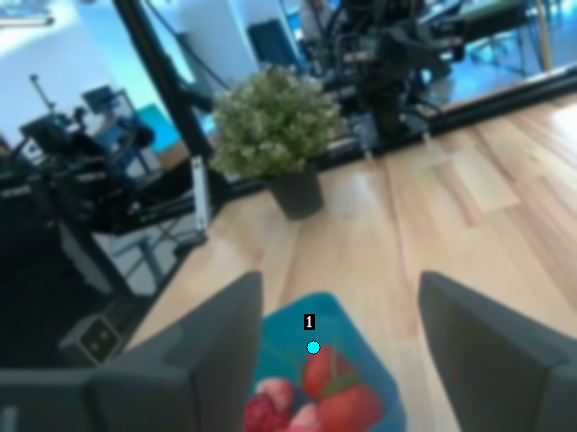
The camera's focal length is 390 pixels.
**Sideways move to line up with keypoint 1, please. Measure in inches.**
Left: 0.3 inches.

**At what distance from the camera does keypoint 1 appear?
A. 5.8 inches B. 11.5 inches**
B.

